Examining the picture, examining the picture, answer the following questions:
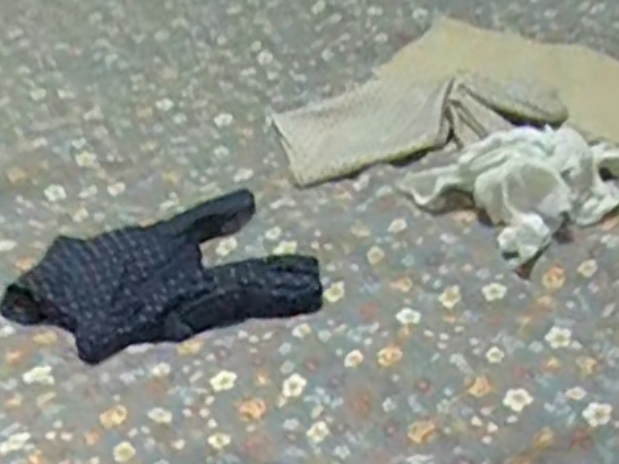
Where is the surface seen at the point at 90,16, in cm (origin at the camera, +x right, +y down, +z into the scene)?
(-19.2, -18.9, 78.7)

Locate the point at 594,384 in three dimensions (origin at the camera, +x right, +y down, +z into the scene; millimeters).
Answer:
(135, 72, 416)

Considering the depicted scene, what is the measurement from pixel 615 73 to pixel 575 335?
0.218 m

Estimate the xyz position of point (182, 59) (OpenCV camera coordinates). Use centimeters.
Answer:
(-10.1, -13.7, 71.0)

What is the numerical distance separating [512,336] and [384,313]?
67 mm

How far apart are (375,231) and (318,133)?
0.363 ft

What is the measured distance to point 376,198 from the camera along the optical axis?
52.9 cm

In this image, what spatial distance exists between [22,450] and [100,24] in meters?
0.467

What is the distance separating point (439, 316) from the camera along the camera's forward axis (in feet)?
1.501

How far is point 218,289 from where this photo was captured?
1.508 ft

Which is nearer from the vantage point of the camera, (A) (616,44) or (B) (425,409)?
(B) (425,409)

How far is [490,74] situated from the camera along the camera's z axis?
23.15 inches

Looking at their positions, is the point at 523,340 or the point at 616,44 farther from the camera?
the point at 616,44

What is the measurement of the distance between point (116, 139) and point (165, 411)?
268mm

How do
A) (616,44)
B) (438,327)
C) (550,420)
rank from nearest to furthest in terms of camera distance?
(550,420) → (438,327) → (616,44)

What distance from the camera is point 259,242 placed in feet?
1.680

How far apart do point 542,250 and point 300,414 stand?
163 millimetres

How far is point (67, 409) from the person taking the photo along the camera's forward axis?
1.368 feet

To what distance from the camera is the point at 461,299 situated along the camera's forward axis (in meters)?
0.464

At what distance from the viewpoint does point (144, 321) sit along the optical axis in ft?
1.507

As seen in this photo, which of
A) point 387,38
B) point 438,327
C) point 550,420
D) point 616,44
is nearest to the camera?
point 550,420

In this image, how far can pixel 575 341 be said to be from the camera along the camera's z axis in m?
0.439

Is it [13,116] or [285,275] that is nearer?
[285,275]
